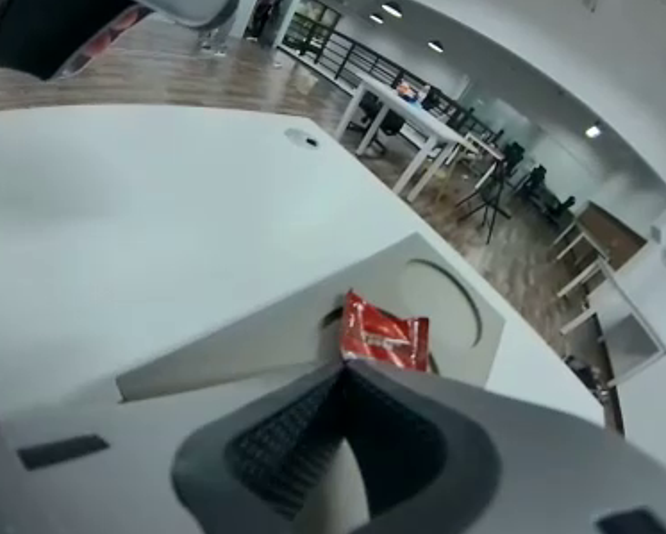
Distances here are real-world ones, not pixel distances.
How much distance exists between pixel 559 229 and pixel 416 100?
16.087 feet

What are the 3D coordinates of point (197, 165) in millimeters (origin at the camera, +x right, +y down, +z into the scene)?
(-151, -108, 267)

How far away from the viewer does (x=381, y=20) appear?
3.769m

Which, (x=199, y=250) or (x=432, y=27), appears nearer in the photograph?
(x=199, y=250)

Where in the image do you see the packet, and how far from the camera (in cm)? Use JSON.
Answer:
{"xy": [382, 333], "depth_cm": 14.4}

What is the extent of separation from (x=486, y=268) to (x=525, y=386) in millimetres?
2233

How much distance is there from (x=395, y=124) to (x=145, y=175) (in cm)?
268.1

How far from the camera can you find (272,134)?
38.9cm

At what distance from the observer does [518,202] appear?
16.590ft

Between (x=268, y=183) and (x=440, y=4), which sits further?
(x=440, y=4)

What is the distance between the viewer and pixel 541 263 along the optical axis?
3.133 m

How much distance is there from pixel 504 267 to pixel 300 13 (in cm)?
576.5

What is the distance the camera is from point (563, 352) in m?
1.894

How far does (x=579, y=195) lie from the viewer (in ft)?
13.079

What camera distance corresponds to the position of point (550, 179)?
4.236 meters

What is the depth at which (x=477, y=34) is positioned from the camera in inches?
107.65

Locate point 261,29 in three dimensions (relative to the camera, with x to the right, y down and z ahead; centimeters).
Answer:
(-158.1, -485.8, 426.6)

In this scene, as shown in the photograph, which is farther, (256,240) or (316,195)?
(316,195)
